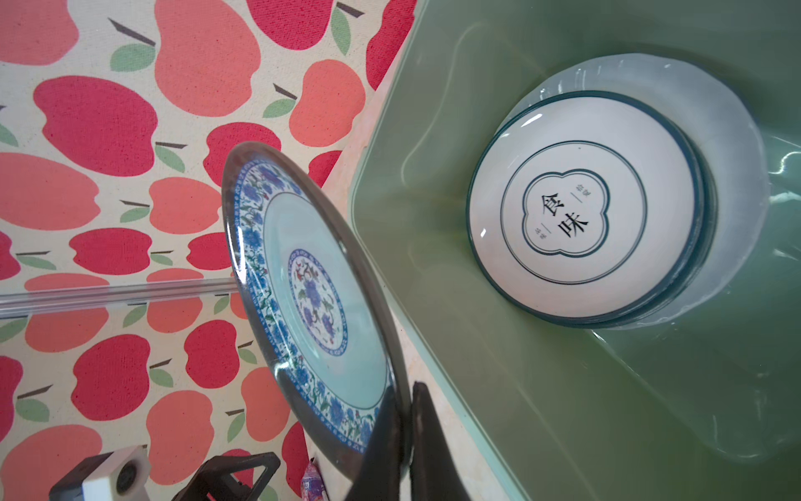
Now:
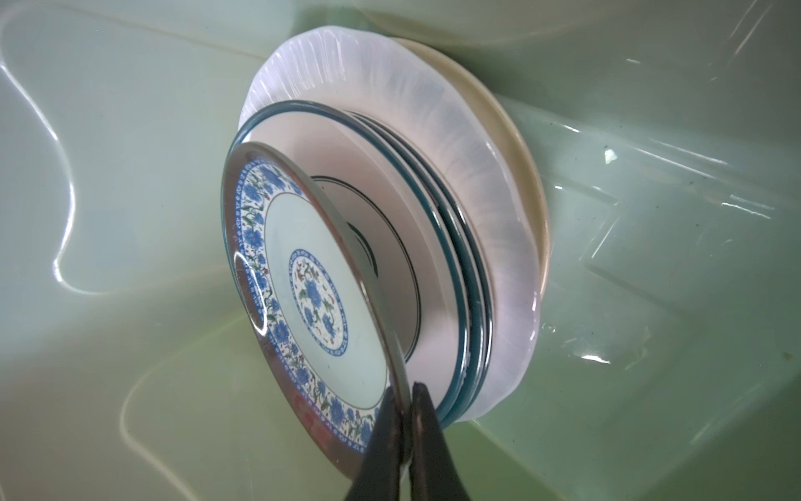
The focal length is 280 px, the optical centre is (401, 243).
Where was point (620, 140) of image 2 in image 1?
out of view
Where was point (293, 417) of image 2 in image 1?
[512, 307]
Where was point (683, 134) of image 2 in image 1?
out of view
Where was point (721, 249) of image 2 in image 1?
out of view
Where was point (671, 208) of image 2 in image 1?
out of view
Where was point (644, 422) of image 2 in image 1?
out of view
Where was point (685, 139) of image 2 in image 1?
out of view
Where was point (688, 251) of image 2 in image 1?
out of view
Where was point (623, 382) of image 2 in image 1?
out of view
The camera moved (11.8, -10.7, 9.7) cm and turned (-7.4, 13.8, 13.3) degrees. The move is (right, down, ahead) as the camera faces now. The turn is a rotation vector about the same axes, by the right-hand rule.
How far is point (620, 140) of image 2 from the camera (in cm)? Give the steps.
In image 1: out of view, so can't triangulate
Depth by eye ≈ 13.3 cm
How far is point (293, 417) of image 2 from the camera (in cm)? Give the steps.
In image 1: (512, 307)
Lens distortion: small, but non-square pixels can throw off triangulation
Depth by eye ≈ 18.9 cm
